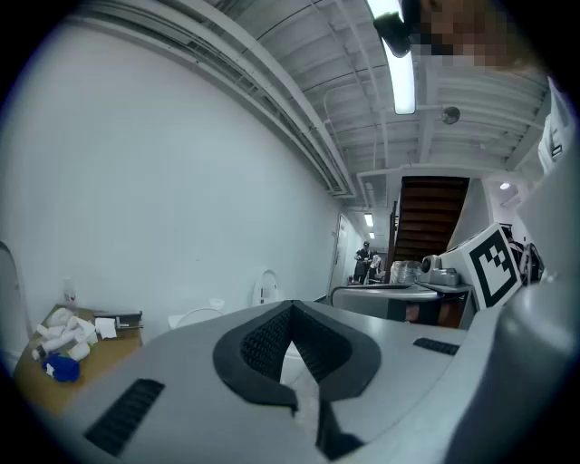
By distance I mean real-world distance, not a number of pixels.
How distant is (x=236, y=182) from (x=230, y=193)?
0.385 feet

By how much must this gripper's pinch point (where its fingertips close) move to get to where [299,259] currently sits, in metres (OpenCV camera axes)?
(0.115, 0.333, 1.779)

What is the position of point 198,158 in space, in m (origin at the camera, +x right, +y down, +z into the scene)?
(-0.659, -0.528, 0.797)

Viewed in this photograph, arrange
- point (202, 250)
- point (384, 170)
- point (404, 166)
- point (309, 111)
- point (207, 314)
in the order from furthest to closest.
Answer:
point (384, 170)
point (404, 166)
point (309, 111)
point (202, 250)
point (207, 314)

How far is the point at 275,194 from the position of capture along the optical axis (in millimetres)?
1462

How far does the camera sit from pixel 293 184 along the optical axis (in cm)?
169.7

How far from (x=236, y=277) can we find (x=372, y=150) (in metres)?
2.42

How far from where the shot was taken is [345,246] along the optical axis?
11.980 feet

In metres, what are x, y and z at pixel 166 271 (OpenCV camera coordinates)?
(-0.792, 0.251, 0.678)

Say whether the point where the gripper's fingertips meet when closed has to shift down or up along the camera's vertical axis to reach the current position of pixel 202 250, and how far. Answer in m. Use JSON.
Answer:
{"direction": "down", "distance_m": 0.080}

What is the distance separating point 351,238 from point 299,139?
3.38 m

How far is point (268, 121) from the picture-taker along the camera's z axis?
1.28 m

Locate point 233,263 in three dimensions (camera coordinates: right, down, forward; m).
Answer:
(-0.481, 0.262, 1.086)

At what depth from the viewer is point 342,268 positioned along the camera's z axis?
3.52m

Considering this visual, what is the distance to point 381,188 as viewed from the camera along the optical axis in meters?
2.51

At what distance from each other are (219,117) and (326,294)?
11.050 ft

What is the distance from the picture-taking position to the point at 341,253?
3382 millimetres

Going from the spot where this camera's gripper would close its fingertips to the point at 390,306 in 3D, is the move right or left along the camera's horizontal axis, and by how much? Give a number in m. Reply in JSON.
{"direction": "right", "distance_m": 0.083}

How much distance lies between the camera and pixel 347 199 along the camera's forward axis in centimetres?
320.2

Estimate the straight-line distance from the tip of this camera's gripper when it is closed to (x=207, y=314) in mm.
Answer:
826

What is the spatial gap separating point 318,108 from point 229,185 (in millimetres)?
1377

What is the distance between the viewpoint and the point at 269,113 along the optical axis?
1.09 m

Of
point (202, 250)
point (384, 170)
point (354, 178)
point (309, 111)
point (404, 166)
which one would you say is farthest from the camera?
point (354, 178)

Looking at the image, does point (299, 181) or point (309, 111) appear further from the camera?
point (299, 181)

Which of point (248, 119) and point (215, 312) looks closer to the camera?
point (215, 312)

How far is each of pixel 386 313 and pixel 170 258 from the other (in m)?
1.05

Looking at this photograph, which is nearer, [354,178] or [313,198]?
[313,198]
